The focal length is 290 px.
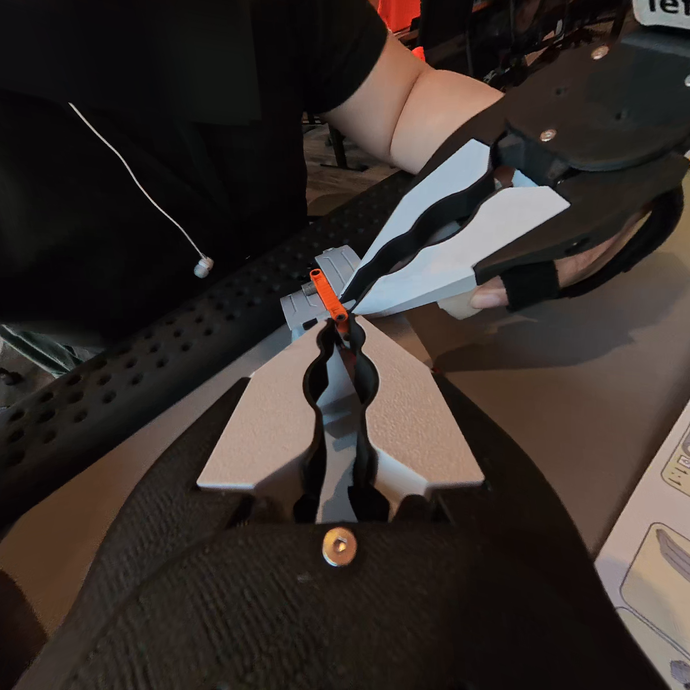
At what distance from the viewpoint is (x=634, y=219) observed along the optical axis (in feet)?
0.406

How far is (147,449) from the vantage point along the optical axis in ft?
0.669

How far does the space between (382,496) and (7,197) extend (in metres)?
0.301

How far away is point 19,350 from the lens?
48.1cm

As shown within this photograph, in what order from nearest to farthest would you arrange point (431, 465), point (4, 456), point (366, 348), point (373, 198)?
point (431, 465), point (366, 348), point (4, 456), point (373, 198)

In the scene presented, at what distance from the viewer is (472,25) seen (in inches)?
88.28

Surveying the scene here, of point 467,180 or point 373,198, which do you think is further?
point 373,198

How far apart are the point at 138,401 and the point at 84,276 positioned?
0.384 feet

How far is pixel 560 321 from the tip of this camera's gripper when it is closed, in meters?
0.153

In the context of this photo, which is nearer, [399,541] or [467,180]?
[399,541]

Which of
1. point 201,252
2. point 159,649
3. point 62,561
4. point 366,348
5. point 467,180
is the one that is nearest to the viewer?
point 159,649

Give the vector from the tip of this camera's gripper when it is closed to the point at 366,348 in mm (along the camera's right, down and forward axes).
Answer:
(10, 15, -45)

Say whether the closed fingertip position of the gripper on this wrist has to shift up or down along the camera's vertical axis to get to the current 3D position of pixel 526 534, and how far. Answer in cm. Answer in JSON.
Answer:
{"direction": "down", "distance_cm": 4.9}

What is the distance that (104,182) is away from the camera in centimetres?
21.5

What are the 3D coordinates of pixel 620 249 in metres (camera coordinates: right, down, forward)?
(0.140, -0.048, 0.147)

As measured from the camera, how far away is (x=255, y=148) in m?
0.275

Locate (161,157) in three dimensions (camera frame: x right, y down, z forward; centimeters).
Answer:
(-14.9, -15.2, 23.5)

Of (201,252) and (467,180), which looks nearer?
(467,180)

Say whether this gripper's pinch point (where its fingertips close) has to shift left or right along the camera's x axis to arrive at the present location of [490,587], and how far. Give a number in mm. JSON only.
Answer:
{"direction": "right", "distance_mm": 24}

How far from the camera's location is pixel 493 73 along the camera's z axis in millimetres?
2691

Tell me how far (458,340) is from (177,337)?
22.8cm

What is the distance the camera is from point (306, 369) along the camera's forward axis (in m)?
0.098

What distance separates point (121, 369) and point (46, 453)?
7.0cm

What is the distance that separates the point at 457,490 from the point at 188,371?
21.9 centimetres

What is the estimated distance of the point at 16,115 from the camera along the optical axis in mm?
178

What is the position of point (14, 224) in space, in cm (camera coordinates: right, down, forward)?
(-22.6, -8.2, 19.8)

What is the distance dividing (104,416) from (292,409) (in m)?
0.204
